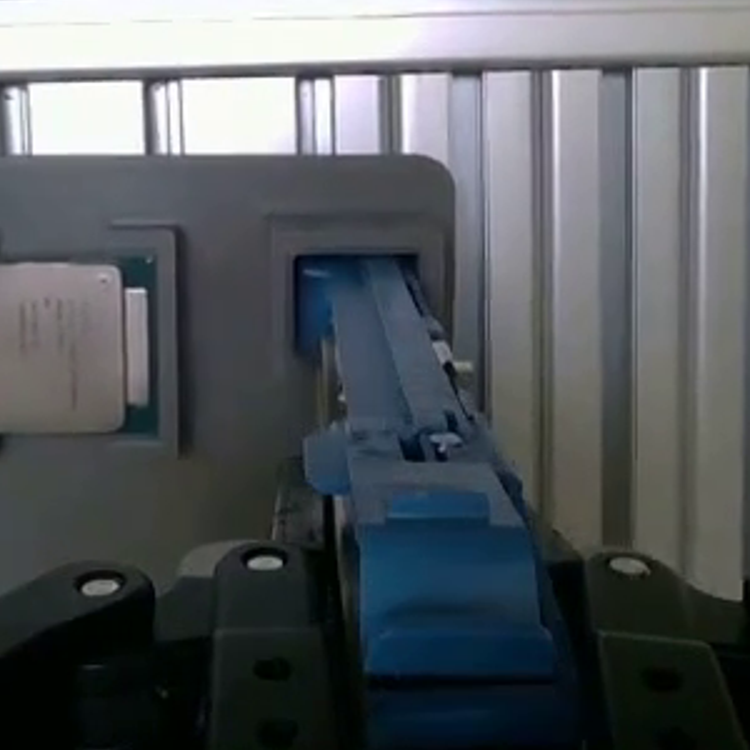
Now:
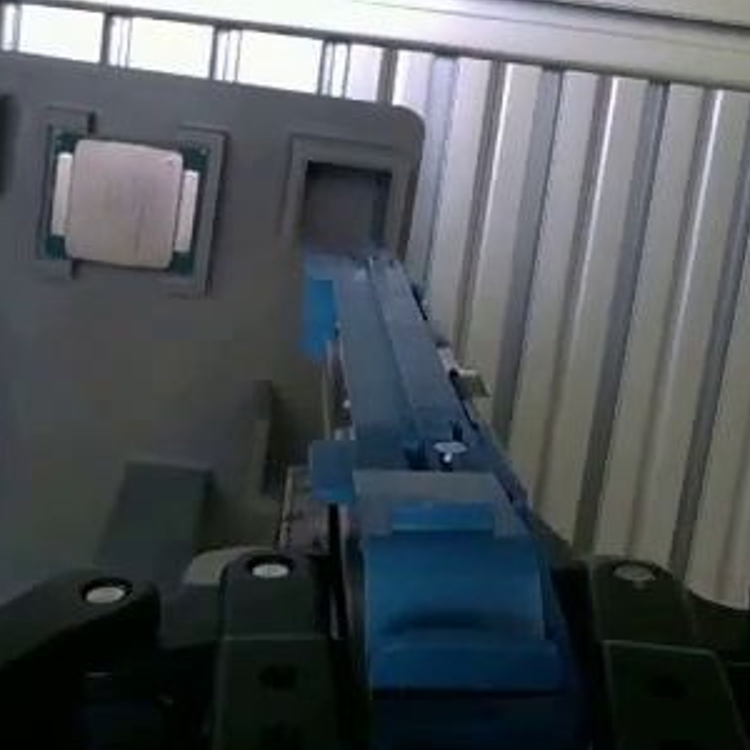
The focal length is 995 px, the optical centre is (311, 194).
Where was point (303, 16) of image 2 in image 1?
[255, 48]
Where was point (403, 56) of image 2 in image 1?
[408, 83]
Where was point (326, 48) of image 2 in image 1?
[301, 88]
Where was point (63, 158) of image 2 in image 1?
out of view
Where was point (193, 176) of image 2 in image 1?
[139, 295]
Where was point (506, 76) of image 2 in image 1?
[552, 90]
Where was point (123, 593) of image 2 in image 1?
on the gripper
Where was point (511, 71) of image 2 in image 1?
[557, 82]
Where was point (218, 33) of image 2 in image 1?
[151, 90]
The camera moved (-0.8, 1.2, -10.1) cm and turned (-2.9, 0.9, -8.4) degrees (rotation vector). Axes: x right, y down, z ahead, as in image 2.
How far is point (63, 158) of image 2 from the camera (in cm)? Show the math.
Match in image 1: out of view, so can't triangulate
Estimated depth ≈ 34.3 cm
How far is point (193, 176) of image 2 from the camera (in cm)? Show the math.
Match in image 1: (139, 295)
Lens distortion: small
Without the rotation = (139, 295) rotated by (2.9, -0.9, 8.4) degrees = (114, 217)
Disparity in x = 114 - 193 = -79 px
Pixels from centre = 114 - 311 = -197 px
Depth = (focal length * move right - pixels from centre * move ahead) / disparity = (995 * (-0.8) - (-197) * (-10.1)) / (-79) = (-796 - 1989.7) / (-79) = -2785.7 / (-79) = 35.3 cm
